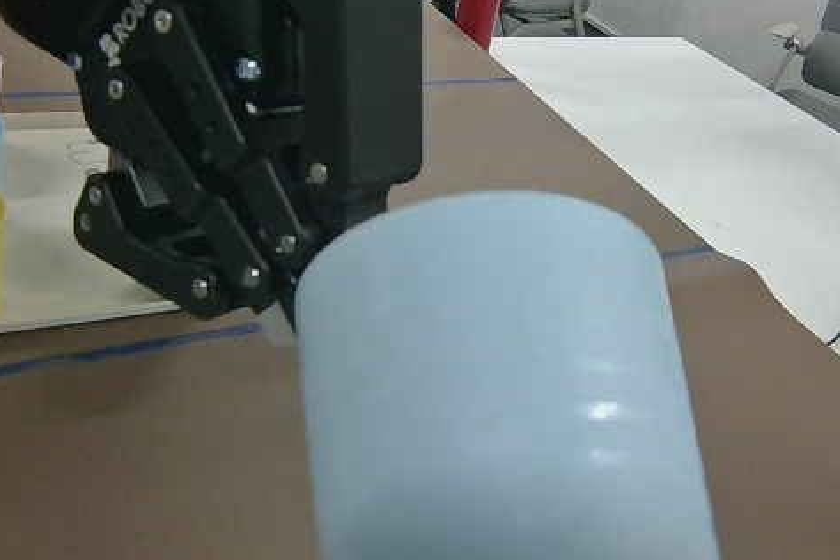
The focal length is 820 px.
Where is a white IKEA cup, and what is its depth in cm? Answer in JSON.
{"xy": [500, 419], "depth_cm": 13.5}
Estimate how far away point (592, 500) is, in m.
0.132
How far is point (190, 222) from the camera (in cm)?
22.5
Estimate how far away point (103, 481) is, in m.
0.483
